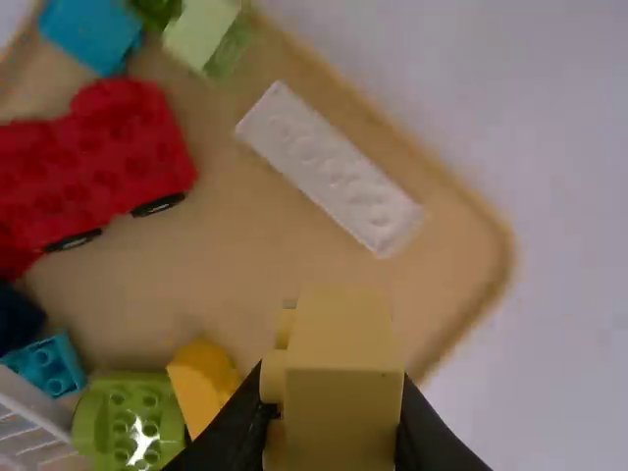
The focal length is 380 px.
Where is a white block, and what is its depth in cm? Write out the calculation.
Location: (328, 167)
Opposite edges: (309, 198), (354, 145)
Apparent span = √((354 − 309)² + (198 − 145)²) = 70 px
Real span ≈ 3.4 cm
Distance = focal length × real span ÷ apparent span = 380 × 3.4 ÷ 70 = 18.5 cm
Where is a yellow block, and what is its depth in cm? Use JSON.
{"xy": [339, 377], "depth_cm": 5.9}
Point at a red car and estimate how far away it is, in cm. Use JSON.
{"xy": [97, 156], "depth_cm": 18.1}
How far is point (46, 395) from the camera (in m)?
0.194
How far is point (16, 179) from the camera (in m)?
0.181
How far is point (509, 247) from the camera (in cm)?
20.1
